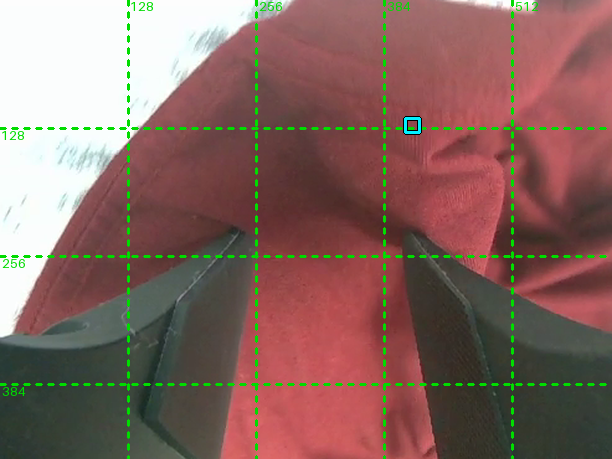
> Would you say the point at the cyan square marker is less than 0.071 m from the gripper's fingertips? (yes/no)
yes
